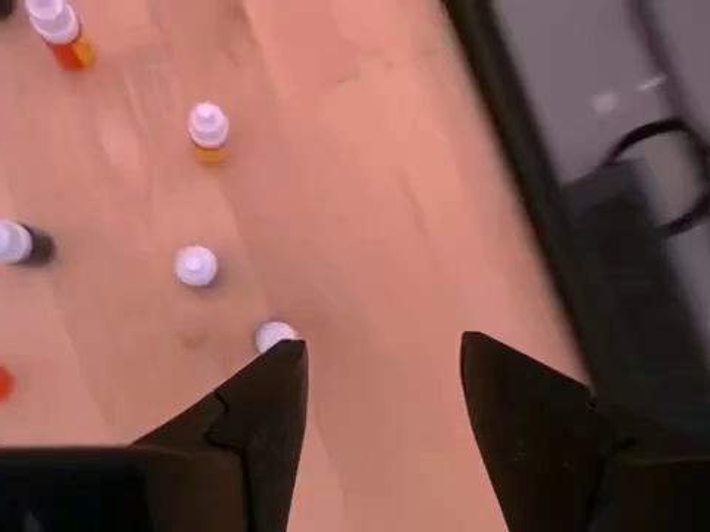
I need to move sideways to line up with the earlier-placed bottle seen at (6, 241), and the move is 0.142 meters left.
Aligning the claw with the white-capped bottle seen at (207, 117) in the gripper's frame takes 0.068 meters left and 0.045 meters up.
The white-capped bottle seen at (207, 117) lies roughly 0.147 meters from the fingertips.
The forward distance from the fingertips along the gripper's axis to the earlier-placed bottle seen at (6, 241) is 0.082 meters.
